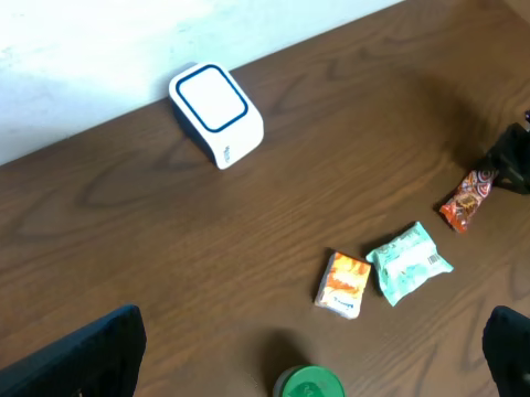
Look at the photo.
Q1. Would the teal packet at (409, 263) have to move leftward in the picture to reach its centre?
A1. yes

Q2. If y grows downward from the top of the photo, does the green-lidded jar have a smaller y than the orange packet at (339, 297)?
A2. no

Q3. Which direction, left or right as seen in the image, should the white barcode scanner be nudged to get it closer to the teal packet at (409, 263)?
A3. right

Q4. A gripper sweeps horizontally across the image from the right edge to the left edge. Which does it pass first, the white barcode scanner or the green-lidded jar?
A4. the green-lidded jar

